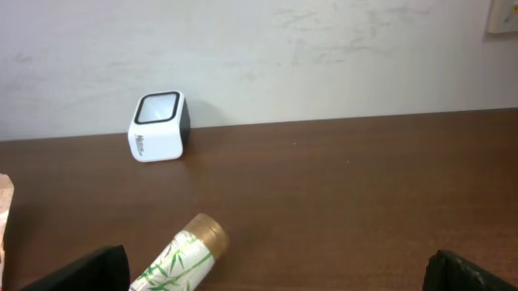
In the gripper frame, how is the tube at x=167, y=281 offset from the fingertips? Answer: left by 90 mm; down by 139 mm; forward by 122 mm
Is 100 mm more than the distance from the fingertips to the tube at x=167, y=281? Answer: nope
